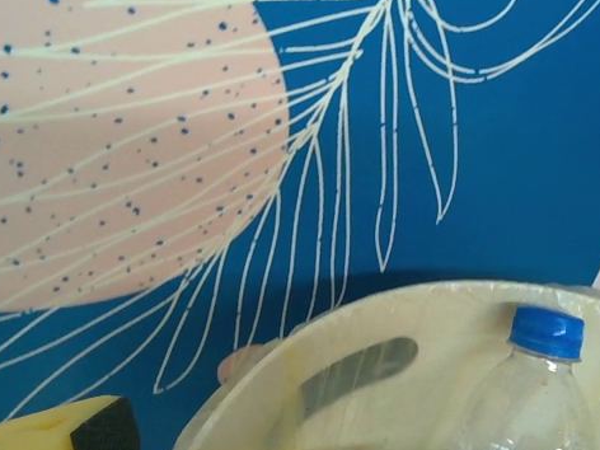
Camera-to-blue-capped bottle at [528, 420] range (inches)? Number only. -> 8.5
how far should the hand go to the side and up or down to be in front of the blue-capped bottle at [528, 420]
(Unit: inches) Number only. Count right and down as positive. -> [2.5, 3.7]
